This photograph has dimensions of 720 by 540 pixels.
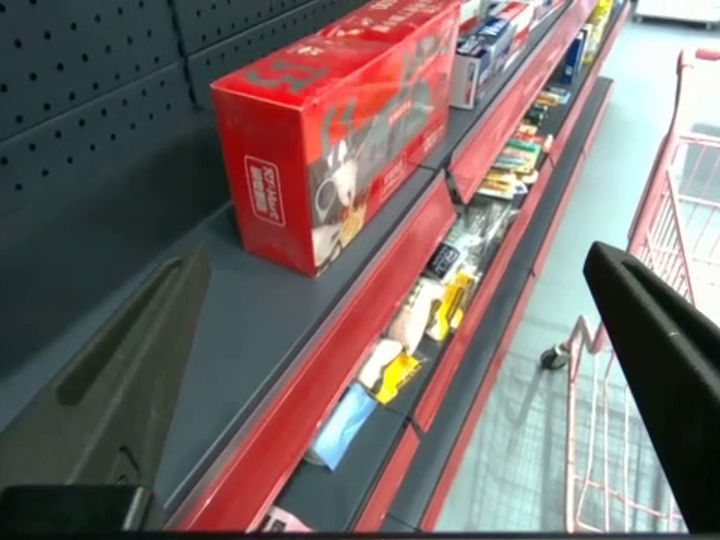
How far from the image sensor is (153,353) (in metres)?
0.095

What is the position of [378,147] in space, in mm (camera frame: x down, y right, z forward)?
(-87, 13, 357)

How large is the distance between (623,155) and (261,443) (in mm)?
2432

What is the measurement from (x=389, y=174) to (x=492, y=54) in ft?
0.819

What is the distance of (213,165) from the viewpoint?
1.559 ft

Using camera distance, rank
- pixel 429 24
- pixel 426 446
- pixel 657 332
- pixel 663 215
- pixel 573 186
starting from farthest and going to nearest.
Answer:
pixel 573 186, pixel 426 446, pixel 663 215, pixel 429 24, pixel 657 332

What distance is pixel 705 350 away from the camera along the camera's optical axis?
92 mm

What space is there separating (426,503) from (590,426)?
513mm

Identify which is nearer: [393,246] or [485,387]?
[393,246]

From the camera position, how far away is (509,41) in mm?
595

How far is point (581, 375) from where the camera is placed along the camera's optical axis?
1.365 meters

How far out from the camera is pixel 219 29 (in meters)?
0.602

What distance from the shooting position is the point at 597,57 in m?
1.705

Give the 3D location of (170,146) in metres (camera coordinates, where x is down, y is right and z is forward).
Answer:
(-0.129, -0.199, 0.523)

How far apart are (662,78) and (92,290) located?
340.8 centimetres

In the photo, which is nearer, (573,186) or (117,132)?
(117,132)

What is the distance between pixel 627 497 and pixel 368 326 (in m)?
1.114

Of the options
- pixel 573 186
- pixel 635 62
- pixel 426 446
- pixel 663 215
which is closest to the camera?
pixel 663 215

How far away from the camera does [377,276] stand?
1.156ft

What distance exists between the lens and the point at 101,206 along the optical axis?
0.446 meters

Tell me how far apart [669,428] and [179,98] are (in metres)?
0.590

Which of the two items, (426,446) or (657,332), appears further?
(426,446)

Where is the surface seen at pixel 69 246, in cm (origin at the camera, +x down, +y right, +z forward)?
(-1.9, -23.6, 40.3)
